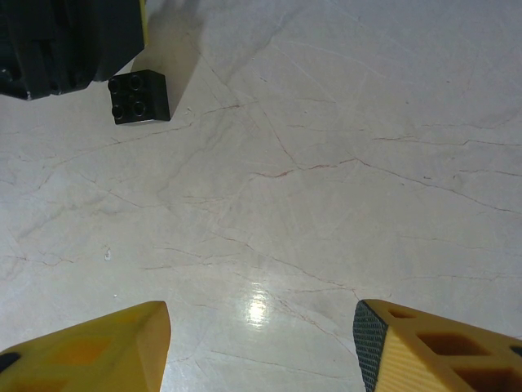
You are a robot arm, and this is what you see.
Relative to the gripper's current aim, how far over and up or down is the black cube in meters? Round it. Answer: The gripper is lined up with the black cube once it moves 0.08 m left and 0.04 m up.
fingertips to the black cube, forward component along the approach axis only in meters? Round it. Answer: The along-axis distance from the fingertips to the black cube works out to 0.14 m.
